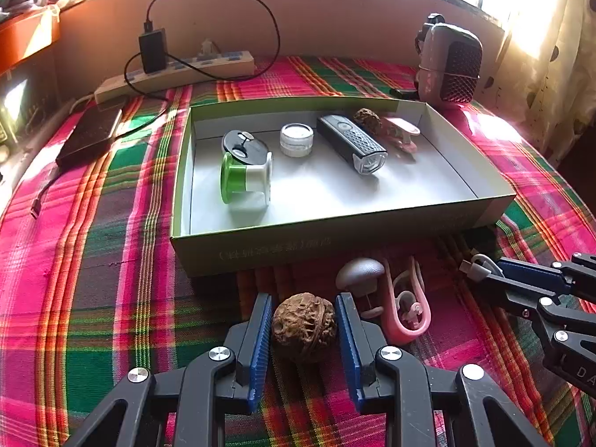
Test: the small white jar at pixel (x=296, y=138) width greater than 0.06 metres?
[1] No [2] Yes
1
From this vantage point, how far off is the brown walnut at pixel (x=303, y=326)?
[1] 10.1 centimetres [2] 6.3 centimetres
1
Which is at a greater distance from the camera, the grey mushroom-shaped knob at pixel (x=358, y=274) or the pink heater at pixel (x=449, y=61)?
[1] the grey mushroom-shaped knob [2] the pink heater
2
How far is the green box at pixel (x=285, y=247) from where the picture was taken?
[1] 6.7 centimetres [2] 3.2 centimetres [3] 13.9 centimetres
3
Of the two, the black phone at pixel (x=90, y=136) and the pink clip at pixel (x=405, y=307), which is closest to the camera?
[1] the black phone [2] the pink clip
2
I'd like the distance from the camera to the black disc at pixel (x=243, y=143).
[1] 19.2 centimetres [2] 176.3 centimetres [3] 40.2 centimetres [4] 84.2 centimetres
1
